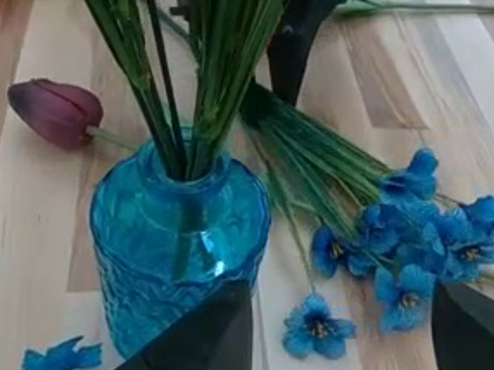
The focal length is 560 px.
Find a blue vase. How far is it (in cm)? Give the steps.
Pixel: (173, 242)
Edges: (100, 272), (258, 179)
Apparent size = √((258 - 100)² + (272 - 179)²) = 183 px
True size ≈ 6.7 cm
Distance = focal length × true size / apparent size = 560 × 6.7 / 183 = 20.5 cm
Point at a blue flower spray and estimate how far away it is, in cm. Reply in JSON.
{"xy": [415, 242], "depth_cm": 28.6}
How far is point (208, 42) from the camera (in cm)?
15.2
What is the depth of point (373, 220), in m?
0.293
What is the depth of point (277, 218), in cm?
31.3
